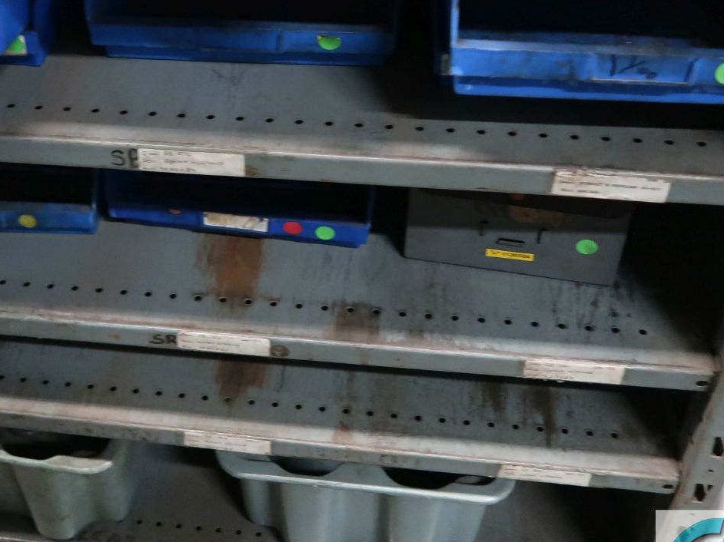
- point 615,7/point 3,257 closer to camera: Point 615,7.
- camera range to point 226,203: 107.1 centimeters.
- depth to the gray plastic tray located at 360,506: 115.1 centimeters.
- point 632,416 camera distance: 105.7 centimeters.
- point 3,257 distance from the gray plastic tray located at 360,506: 46.5 centimeters.
- measured distance point 226,203 to point 632,416: 45.3 centimeters.
